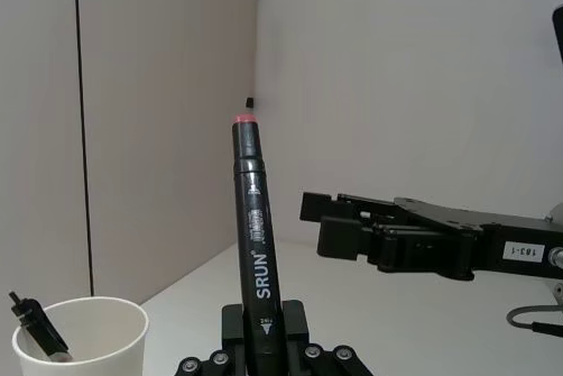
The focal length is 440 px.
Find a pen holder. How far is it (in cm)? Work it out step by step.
Location: (88, 368)
Opposite edges: (21, 370), (141, 370)
Size in the image = 141 - 21 = 120 px
True size: about 7.4 cm
Distance from the camera = focal length * true size / size in the image = 440 * 7.4 / 120 = 27.1 cm
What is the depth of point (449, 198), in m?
0.73
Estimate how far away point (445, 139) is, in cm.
71.4
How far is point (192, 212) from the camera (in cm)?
67.2
